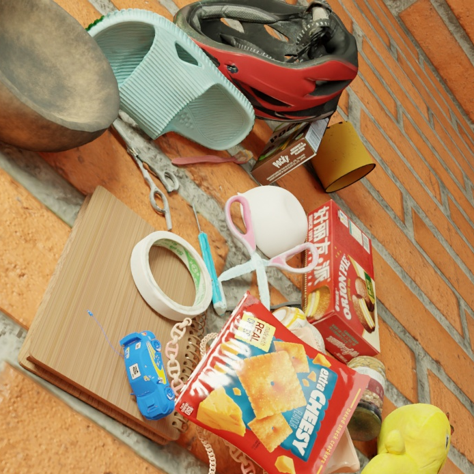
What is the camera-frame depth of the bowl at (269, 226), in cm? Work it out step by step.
Edge pixels: (261, 185), (282, 252)
Actual size across the line of sight ≈ 9.9 cm
Size in pixels = √((282 − 261)² + (252 − 185)²) = 70 px
Focal length ≈ 630 px
Distance from the camera = focal length × actual size ÷ size in pixels = 630 × 9.9 ÷ 70 = 89.1 cm
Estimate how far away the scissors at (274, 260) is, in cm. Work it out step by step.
Edge pixels: (268, 185), (268, 309)
Actual size across the line of sight ≈ 15.8 cm
Size in pixels = 309 − 185 = 124 px
Distance from the camera = focal length × actual size ÷ size in pixels = 630 × 15.8 ÷ 124 = 80.3 cm
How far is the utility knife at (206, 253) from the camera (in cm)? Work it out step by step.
Edge pixels: (193, 204), (218, 314)
Actual size across the line of sight ≈ 13.3 cm
Size in pixels = √((218 − 193)² + (314 − 204)²) = 113 px
Distance from the camera = focal length × actual size ÷ size in pixels = 630 × 13.3 ÷ 113 = 74.2 cm
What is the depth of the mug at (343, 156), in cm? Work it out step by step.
Edge pixels: (326, 128), (358, 180)
Actual size across the line of sight ≈ 11.0 cm
Size in pixels = √((358 − 326)² + (180 − 128)²) = 61 px
Distance from the camera = focal length × actual size ÷ size in pixels = 630 × 11.0 ÷ 61 = 113.6 cm
